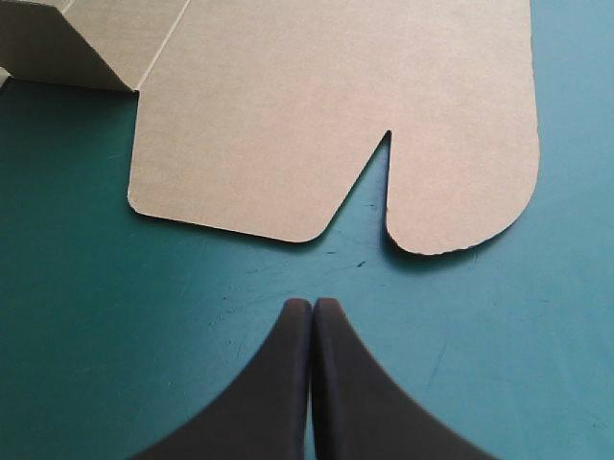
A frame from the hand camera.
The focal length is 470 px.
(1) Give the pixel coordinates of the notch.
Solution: (388, 134)
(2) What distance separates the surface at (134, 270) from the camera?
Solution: 26.0 centimetres.
